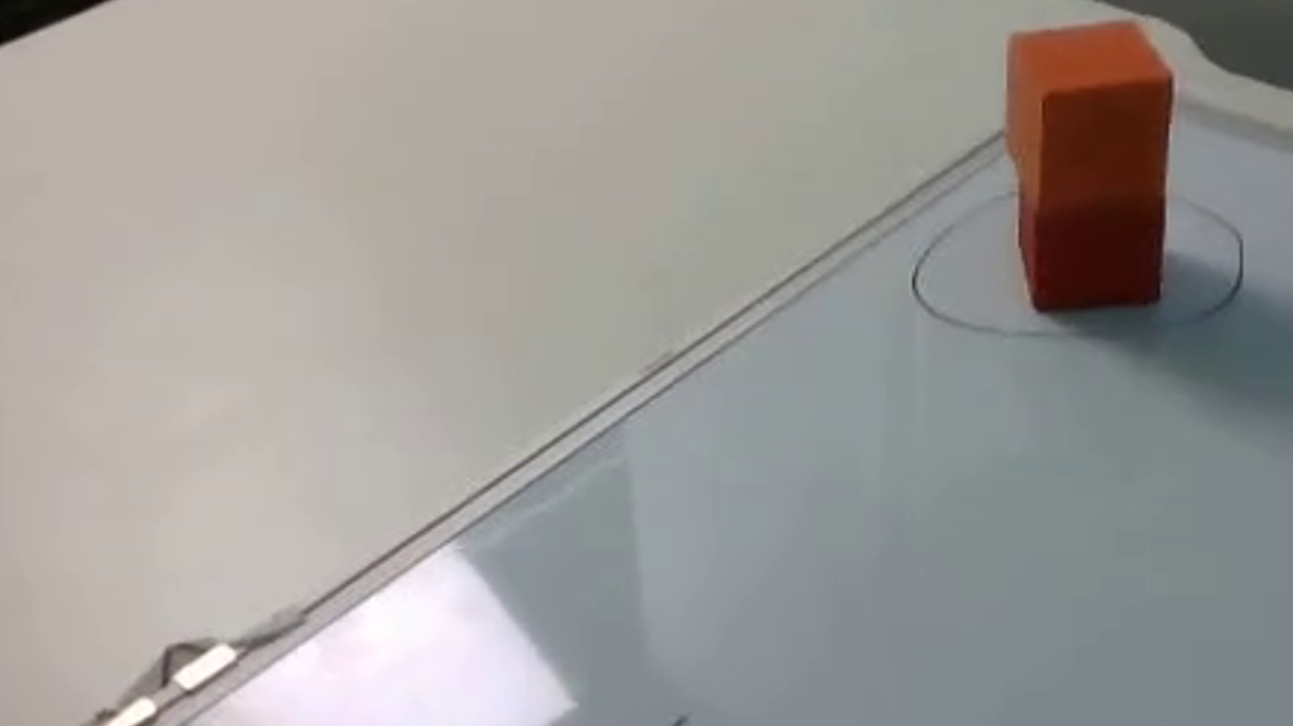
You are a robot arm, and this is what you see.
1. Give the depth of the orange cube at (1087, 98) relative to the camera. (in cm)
Roughly 64 cm from the viewpoint.
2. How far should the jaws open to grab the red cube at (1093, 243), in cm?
About 5 cm, judging by the image.
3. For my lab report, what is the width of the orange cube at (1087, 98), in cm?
About 6 cm.
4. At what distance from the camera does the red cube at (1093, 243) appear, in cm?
Approximately 69 cm.
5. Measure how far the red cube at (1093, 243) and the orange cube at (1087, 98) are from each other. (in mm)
Close to 62 mm.
